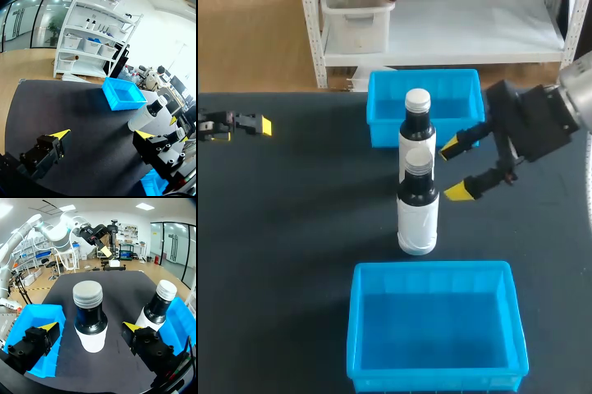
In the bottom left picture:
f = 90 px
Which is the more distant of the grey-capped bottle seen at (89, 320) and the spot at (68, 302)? The spot at (68, 302).
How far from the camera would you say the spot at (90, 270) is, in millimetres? Roughly 2601 mm.
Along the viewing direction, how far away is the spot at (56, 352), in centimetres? Roughly 18.6 cm.
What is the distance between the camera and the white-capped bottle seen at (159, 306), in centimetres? Roughly 12.6 cm.
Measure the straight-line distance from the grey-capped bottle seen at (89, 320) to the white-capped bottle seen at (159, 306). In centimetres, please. Roughly 12.4 cm.
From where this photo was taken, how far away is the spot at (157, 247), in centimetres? Roughly 304.7 cm.
